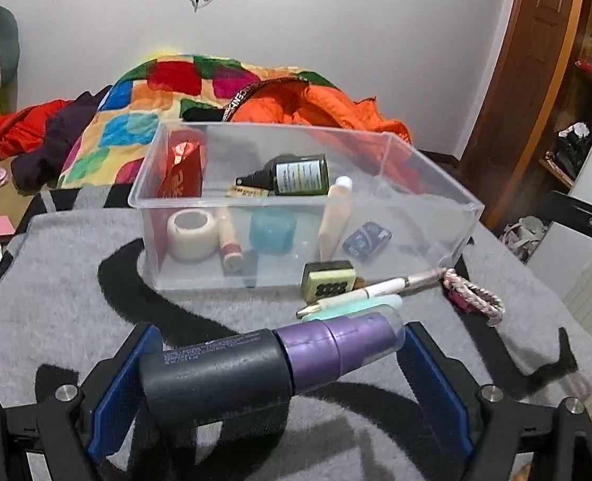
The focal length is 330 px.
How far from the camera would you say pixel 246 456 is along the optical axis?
129 millimetres

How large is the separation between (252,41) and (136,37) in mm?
627

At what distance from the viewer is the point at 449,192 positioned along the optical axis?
26.7 centimetres

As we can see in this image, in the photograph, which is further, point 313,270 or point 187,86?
point 187,86

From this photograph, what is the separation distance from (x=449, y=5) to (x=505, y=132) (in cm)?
95.2

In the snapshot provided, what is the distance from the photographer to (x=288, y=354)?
9.1 cm

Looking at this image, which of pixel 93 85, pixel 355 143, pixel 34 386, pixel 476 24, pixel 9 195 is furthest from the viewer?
pixel 476 24

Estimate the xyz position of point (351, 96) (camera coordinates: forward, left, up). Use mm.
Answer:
(1889, -356, 904)

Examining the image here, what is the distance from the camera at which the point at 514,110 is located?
1.73 m

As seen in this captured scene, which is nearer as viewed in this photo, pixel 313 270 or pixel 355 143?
pixel 313 270

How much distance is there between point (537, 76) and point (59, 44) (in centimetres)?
284.8

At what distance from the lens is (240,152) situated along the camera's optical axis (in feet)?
1.06

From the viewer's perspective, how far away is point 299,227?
20.5cm

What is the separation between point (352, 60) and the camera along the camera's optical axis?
67.55 inches

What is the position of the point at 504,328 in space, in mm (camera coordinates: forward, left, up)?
(234, -183, -77)

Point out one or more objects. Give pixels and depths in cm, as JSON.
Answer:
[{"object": "white tape roll", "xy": [192, 226], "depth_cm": 18.5}, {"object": "spray bottle", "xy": [258, 366], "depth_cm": 8.7}, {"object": "beige tube", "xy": [335, 213], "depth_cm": 20.3}, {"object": "teal round jar", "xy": [273, 225], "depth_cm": 19.9}, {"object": "dark green dropper bottle", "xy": [291, 175], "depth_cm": 30.7}, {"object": "red box", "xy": [182, 160], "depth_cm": 25.9}]

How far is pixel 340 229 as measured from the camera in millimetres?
214

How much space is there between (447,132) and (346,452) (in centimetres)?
261.1
